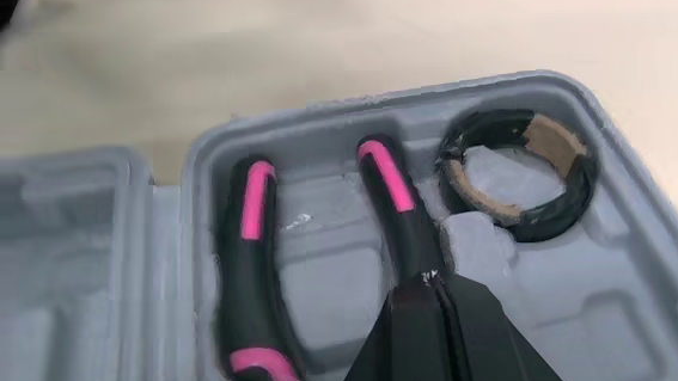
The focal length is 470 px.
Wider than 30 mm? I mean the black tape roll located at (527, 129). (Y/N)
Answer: Y
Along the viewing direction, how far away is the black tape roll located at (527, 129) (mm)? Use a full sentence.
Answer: From the viewpoint of this photo, the black tape roll located at (527, 129) is 143 mm away.
